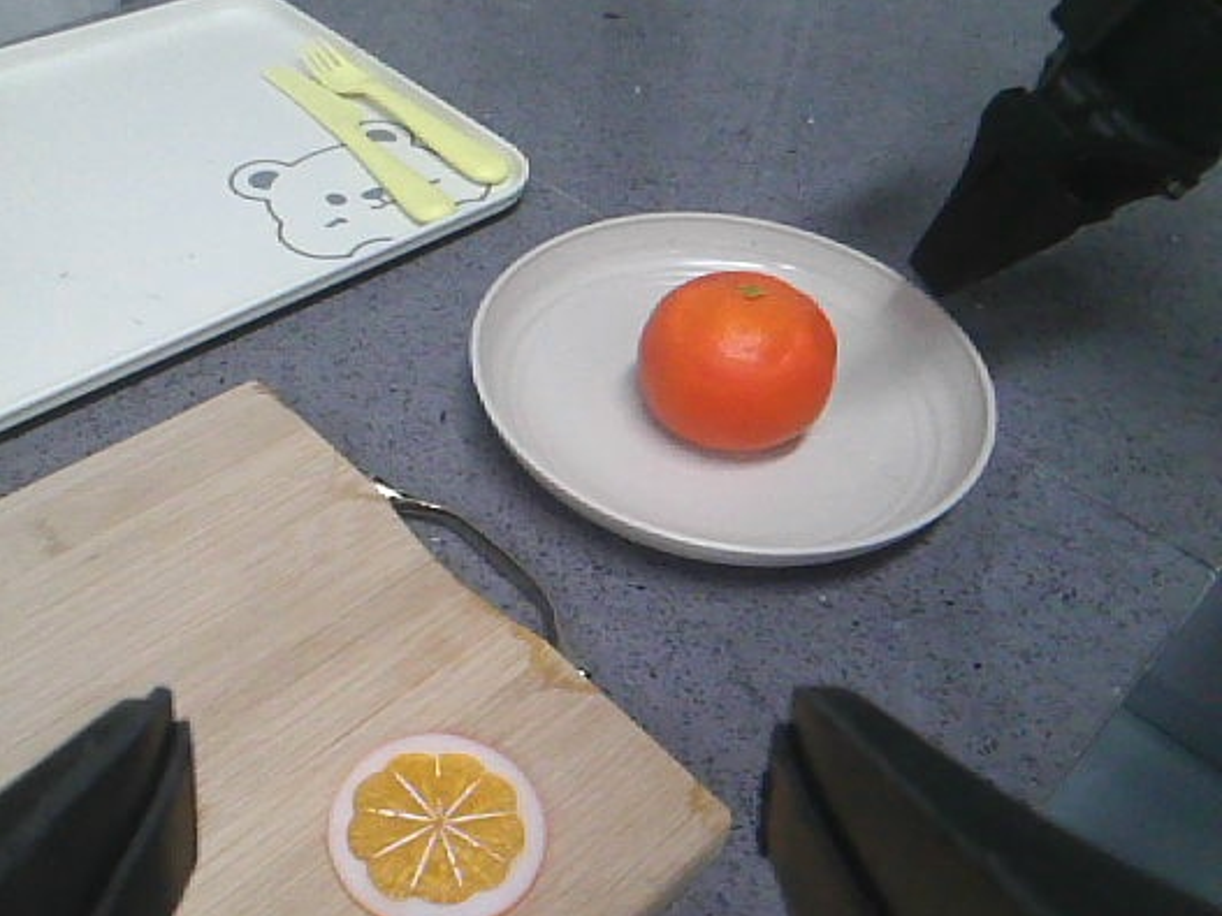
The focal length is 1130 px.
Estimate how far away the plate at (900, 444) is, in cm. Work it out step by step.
Real span: about 19.8 cm
Edge pixels: (471, 346), (993, 433)
Span in the image = sqrt((993 - 471)^2 + (433 - 346)^2) = 529 px
Distance = focal length * real span / span in the image = 1130 * 19.8 / 529 = 42.3 cm
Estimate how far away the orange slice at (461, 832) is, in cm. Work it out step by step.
Real span: about 5.8 cm
Edge pixels: (328, 832), (543, 832)
Span in the image = 543 - 328 = 215 px
Distance = focal length * real span / span in the image = 1130 * 5.8 / 215 = 30.5 cm
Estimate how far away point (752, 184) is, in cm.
58.2
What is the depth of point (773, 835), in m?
0.12
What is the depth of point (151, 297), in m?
0.49
